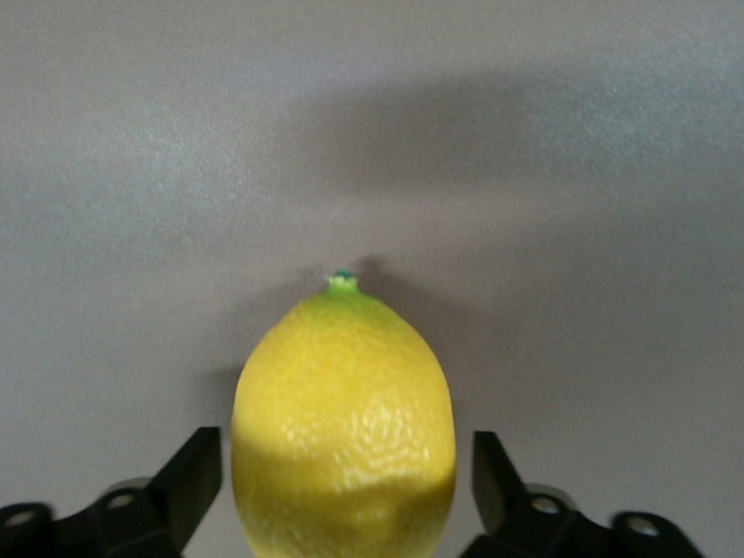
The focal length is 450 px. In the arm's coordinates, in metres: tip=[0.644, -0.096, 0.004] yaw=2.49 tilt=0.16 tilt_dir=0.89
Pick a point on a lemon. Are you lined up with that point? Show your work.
Lemon: at (344, 429)
Going straight down, the gripper lands at: (347, 451)
Gap right in the picture ≈ 0.004 m
Gap up in the picture ≈ 0.041 m
Picture right, in the arm's axes = (cos(yaw), sin(yaw)) = (cos(2.49), sin(2.49)) = (-0.795, 0.606)
Picture up, in the arm's axes = (-sin(yaw), cos(yaw)) = (-0.606, -0.795)
Move = gap right * picture right + gap up * picture up = 0.004 * (-0.795, 0.606) + 0.041 * (-0.606, -0.795) = (-0.028, -0.030) m
New position = tip + move = (0.644, -0.096) + (-0.028, -0.030) = (0.616, -0.126) m
Distance to move = sqrt((-0.028)^2 + (-0.030)^2) = 0.041 m
Lined up (within 0.02 m)? 0.041 >= 0.02, so no
